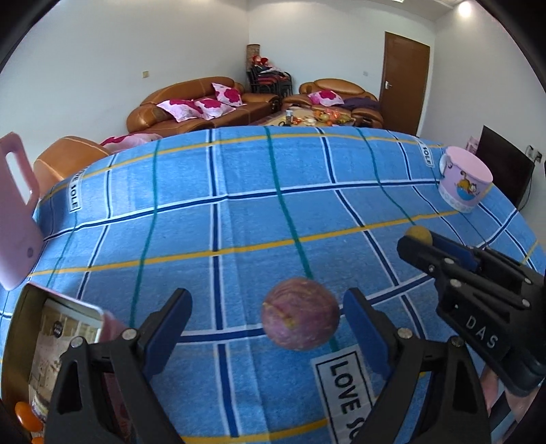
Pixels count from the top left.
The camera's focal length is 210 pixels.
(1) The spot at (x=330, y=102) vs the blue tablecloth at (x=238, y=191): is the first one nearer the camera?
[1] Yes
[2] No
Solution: 2
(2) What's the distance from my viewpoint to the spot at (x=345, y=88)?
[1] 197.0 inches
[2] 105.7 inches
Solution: 2
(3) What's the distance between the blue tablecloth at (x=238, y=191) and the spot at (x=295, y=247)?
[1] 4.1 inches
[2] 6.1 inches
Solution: 1
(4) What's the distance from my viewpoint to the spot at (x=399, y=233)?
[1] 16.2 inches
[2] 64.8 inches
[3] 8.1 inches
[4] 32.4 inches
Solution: 3
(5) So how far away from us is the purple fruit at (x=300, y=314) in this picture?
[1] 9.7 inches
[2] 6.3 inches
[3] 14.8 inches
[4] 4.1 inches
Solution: 4
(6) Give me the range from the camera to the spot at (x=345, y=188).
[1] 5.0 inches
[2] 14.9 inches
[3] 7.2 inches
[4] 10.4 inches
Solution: 4
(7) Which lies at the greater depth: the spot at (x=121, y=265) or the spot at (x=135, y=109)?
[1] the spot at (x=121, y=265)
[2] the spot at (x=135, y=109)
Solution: 2
